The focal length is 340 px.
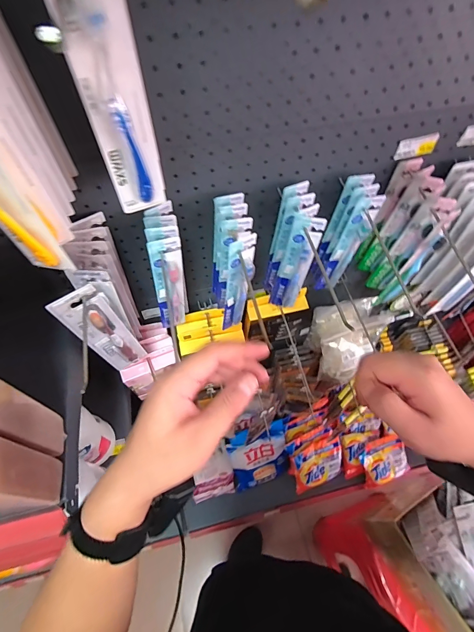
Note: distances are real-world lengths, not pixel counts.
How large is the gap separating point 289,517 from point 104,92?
1687 millimetres

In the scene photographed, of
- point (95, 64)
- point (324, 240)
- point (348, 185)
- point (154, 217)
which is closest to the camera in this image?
point (95, 64)

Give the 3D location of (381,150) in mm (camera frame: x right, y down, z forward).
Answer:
(214, -244, 505)

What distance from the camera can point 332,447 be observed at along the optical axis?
1.273 m

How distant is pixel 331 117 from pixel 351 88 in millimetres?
38

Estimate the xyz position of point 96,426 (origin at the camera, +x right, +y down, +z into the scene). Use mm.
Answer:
(-279, 220, 677)

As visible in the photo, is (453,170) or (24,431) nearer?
(24,431)

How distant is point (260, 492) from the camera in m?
1.363

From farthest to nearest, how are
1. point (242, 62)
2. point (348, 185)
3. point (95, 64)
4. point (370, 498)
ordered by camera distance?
point (370, 498) > point (348, 185) > point (242, 62) > point (95, 64)

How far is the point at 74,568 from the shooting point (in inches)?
11.83

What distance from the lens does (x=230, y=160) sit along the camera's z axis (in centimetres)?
46.1

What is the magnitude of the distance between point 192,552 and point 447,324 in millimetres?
1175

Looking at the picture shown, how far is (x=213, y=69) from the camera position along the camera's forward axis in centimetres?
37.1

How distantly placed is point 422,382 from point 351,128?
358mm

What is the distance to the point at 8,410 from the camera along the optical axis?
0.358m

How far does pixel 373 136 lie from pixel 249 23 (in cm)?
22.9

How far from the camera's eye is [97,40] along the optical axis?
0.819 ft

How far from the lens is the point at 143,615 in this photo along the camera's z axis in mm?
1113

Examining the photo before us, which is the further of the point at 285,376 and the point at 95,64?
the point at 285,376

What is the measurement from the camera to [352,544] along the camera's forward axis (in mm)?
1398

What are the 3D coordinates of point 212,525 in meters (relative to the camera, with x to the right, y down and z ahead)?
(-0.093, 0.800, 1.305)

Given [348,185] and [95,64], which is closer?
[95,64]

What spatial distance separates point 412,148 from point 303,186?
6.97 inches
